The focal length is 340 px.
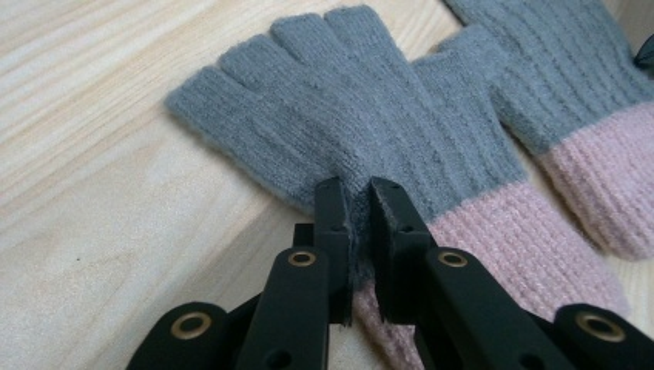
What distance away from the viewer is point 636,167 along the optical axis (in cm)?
13.3

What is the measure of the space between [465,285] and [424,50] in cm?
13.2

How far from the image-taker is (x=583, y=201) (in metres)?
0.13

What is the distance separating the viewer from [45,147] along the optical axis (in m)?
0.11

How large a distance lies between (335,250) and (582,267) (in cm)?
9.1

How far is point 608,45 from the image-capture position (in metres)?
0.17

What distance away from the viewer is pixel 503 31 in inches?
6.52

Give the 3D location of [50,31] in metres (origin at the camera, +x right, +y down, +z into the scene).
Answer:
(-0.101, -0.056, 0.121)

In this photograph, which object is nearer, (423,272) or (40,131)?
(423,272)

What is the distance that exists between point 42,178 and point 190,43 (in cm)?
7.0

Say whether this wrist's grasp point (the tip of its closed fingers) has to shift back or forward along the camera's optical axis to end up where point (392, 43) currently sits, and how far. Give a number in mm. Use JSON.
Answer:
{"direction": "forward", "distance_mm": 30}

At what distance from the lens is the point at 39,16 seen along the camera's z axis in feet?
0.40

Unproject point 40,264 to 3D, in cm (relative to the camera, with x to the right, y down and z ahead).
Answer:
(-8.3, 2.3, 9.7)

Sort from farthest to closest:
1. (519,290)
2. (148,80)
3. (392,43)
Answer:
(392,43), (148,80), (519,290)

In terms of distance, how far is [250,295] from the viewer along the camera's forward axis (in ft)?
0.35

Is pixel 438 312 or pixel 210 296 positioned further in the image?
pixel 210 296

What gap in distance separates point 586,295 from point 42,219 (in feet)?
0.56

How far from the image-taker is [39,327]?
0.09 m

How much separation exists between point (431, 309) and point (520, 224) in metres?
0.06

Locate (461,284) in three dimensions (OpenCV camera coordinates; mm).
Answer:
(25, 18, 62)

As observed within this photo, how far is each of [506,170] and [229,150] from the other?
0.10 meters

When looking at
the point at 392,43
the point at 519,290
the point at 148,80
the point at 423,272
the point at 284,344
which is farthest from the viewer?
the point at 392,43

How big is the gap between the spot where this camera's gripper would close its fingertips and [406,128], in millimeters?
35

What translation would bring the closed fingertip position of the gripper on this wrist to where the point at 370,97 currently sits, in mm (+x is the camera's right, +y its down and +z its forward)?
(6, -39, 9)

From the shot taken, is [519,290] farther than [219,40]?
No

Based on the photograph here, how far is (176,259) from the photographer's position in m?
0.11

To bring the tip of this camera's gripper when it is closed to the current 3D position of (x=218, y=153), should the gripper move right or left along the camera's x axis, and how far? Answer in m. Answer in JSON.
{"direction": "left", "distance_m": 0.046}
